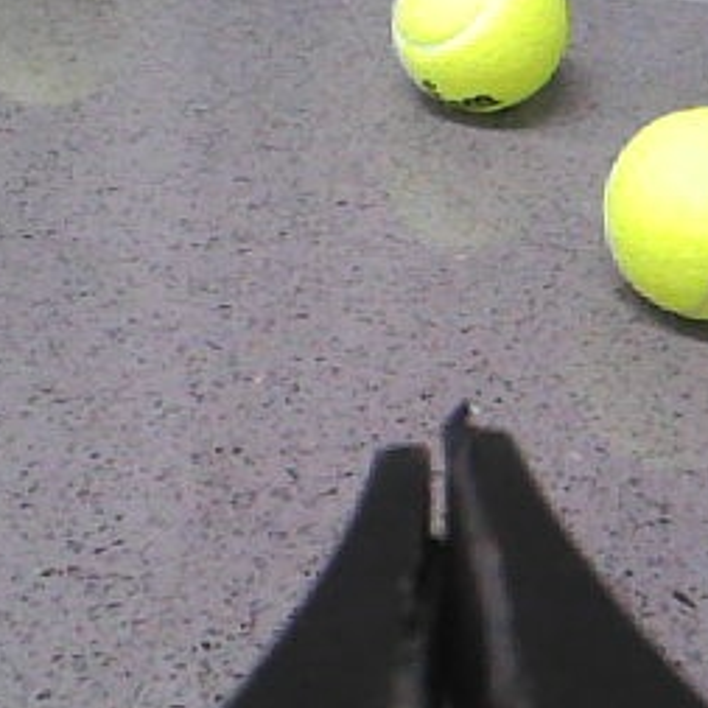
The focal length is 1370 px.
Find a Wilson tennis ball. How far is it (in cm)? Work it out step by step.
Pixel: (477, 6)
Edge pixels: (393, 23), (566, 23)
Size in the image = 566 - 393 = 173 px
Physical size ≈ 6.6 cm
Depth = focal length · physical size / size in the image = 1370 · 6.6 / 173 = 52.3 cm
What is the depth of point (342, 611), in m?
0.085
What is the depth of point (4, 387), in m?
0.384
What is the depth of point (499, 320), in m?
0.429
